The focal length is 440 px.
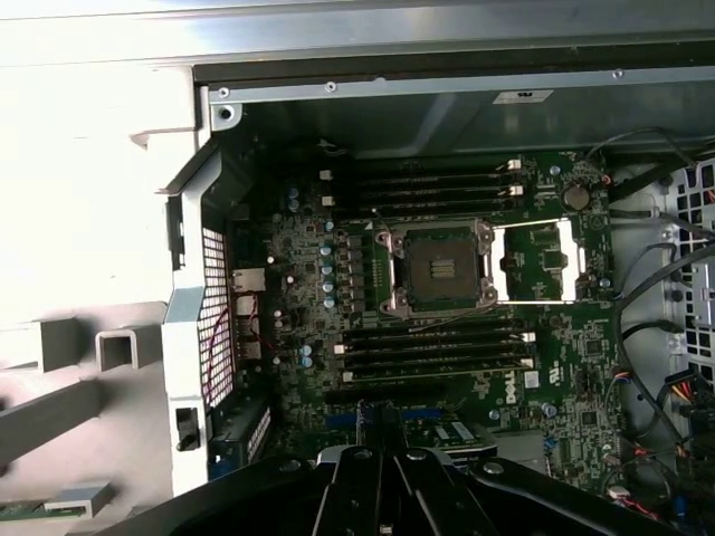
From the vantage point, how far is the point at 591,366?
1.188 feet

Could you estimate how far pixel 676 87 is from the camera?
0.24 meters

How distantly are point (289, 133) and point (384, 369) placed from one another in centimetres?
19.1

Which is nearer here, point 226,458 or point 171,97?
point 171,97

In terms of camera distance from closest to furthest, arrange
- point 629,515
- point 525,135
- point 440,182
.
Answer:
point 629,515 < point 525,135 < point 440,182

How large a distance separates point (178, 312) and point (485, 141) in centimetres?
25.1

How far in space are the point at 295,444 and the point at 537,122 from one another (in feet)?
0.97

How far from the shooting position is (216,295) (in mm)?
270

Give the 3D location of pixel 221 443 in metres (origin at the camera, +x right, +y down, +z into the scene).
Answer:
(-0.074, 0.093, 0.244)

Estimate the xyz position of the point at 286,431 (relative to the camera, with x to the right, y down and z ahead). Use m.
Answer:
(-0.055, 0.124, 0.352)

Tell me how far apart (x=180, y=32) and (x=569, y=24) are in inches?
7.11

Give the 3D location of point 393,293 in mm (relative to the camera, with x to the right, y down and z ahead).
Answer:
(31, 13, 354)

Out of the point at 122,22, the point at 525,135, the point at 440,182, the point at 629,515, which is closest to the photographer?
the point at 629,515

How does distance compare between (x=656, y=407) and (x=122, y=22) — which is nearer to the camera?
(x=122, y=22)

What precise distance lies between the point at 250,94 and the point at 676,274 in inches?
14.66

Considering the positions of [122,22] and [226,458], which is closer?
[122,22]

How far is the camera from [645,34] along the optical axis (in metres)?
0.21

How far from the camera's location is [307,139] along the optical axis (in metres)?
0.30

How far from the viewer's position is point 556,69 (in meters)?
0.21

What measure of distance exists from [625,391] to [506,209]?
0.18 m

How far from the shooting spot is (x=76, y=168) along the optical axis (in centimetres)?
37.0

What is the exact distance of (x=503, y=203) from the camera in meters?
0.36

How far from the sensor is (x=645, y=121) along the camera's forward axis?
303 mm
